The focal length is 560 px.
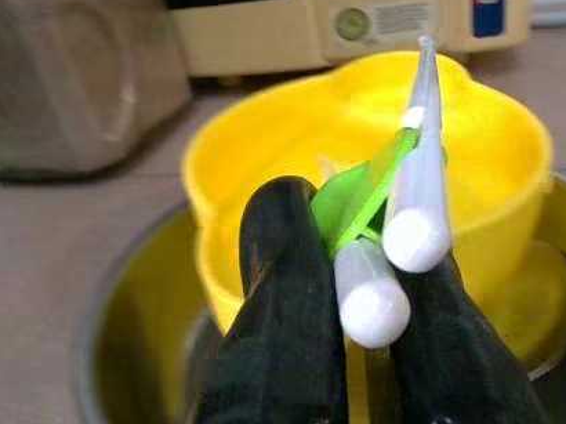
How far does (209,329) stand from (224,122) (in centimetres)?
6.9

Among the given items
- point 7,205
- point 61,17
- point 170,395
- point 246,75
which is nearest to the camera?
point 170,395

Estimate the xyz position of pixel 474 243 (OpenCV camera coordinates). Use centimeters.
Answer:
(4.7, 0.8, 13.5)

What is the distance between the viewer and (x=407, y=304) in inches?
2.60

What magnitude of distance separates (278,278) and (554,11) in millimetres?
432

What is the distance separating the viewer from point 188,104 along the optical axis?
0.368 meters

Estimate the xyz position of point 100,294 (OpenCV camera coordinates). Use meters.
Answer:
(-0.055, 0.025, 0.169)

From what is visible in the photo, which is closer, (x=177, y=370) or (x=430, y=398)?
(x=430, y=398)

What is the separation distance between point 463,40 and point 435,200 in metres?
0.273

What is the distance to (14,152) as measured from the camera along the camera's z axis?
0.992 ft

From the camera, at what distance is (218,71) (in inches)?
14.13

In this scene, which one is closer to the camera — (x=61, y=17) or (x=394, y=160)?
(x=394, y=160)

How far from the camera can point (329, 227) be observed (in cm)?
8.9

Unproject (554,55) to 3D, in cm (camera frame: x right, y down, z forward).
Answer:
(17.5, -10.1, 34.7)

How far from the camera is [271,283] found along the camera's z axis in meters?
0.070

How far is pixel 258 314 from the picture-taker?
0.217 ft

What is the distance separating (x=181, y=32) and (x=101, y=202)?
0.417 ft

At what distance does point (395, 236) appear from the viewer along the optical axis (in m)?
0.068

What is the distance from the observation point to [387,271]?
6.9 centimetres

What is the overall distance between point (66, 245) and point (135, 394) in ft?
0.419

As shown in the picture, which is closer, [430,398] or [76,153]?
[430,398]

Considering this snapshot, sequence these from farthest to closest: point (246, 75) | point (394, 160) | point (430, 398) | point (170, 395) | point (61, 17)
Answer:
point (246, 75), point (61, 17), point (170, 395), point (394, 160), point (430, 398)
